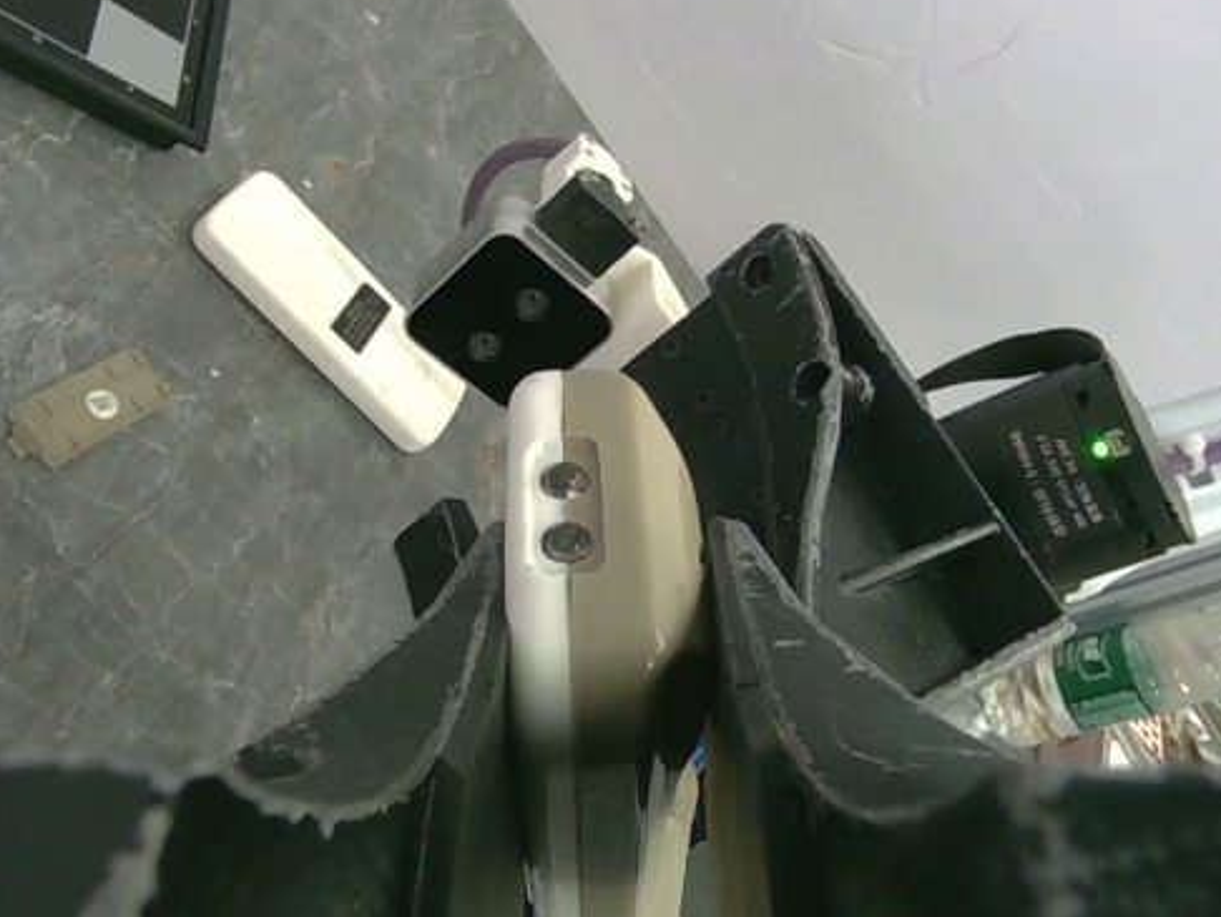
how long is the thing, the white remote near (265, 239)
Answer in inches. approximately 5.2 inches
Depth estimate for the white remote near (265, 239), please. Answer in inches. approximately 17.7 inches
